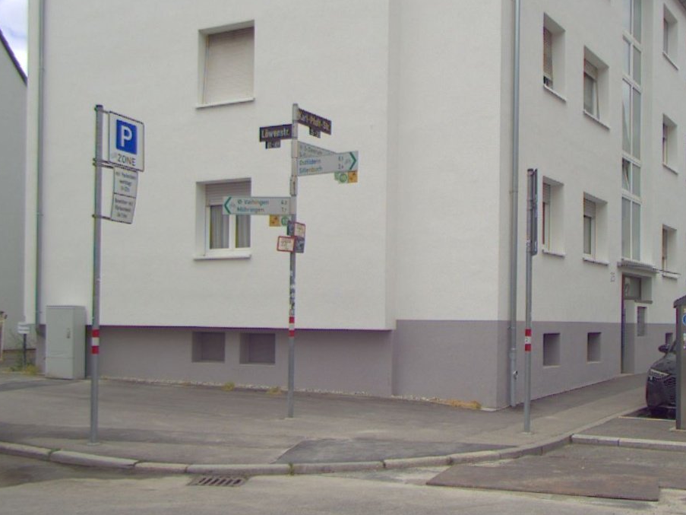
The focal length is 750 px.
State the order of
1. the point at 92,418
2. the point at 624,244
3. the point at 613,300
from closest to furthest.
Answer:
the point at 92,418, the point at 613,300, the point at 624,244

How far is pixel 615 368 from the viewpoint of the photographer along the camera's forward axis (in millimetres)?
16524

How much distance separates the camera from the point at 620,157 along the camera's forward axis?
1899cm

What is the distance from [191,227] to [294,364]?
3.24 meters

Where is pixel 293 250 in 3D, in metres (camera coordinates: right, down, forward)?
(-0.85, -0.10, 13.09)

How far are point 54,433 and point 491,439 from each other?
16.8ft

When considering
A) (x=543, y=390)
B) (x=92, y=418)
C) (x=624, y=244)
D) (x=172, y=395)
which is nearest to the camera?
(x=92, y=418)

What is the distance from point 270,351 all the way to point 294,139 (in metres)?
4.39

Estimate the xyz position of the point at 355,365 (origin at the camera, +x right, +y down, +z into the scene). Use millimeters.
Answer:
(230, 1796, 12838)

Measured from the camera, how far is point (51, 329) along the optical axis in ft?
49.9

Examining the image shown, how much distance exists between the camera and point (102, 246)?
15194mm

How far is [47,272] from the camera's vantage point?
15.8 m

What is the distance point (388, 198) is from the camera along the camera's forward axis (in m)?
12.8

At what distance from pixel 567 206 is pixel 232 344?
22.4 ft

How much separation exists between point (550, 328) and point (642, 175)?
6911mm

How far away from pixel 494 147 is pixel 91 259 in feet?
27.4

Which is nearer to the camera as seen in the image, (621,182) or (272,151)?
(272,151)

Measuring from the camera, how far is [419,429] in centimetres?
921

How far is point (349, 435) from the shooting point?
871 cm

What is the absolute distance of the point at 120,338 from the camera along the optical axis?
15159 mm

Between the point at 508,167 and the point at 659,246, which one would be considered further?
the point at 659,246

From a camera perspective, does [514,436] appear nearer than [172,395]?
Yes

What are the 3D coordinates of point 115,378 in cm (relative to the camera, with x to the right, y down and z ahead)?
(-436, 223, 1442)
